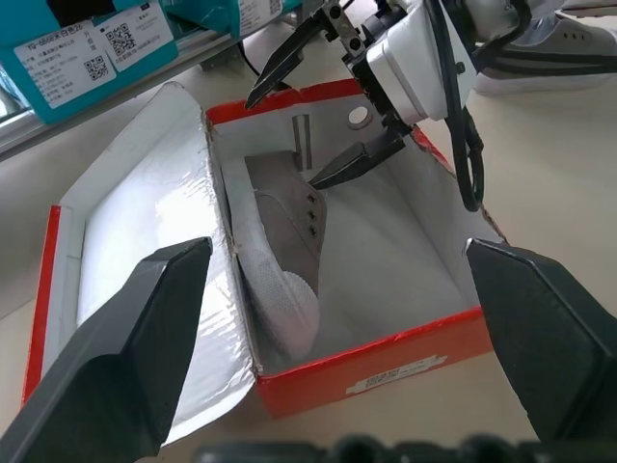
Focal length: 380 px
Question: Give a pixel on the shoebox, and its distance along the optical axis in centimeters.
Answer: x=386, y=363, 18.5 cm

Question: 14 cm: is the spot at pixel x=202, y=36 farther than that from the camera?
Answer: Yes.

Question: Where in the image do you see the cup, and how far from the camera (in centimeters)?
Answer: I can't find the cup in this picture.

